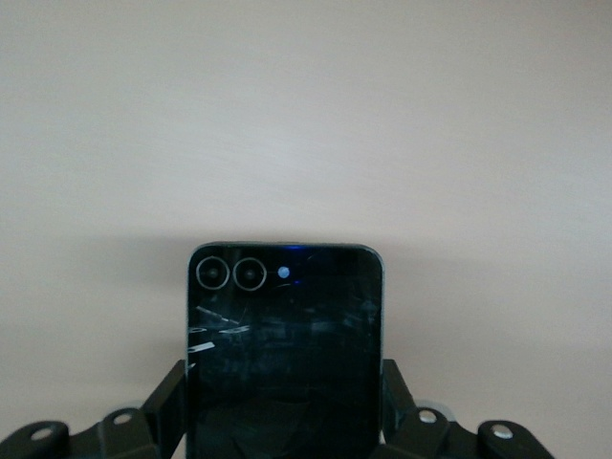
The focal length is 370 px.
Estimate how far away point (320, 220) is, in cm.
22.0
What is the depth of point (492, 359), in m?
0.236
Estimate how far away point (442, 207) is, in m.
0.225
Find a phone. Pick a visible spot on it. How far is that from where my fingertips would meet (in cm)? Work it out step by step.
Where the fingertips would meet: pixel (285, 373), depth ≈ 16.4 cm
Phone: pixel (283, 363), depth ≈ 12.6 cm
Ahead = object depth - fingertip depth = 12.6 - 16.4 = -3.8 cm
Right of the fingertips ≈ 0.2 cm
Down from the fingertips ≈ -1.8 cm
Straight-line distance = √(ahead² + right² + down²) = √((-3.8)² + 0.2² + (-1.8)²) = 4.2 cm
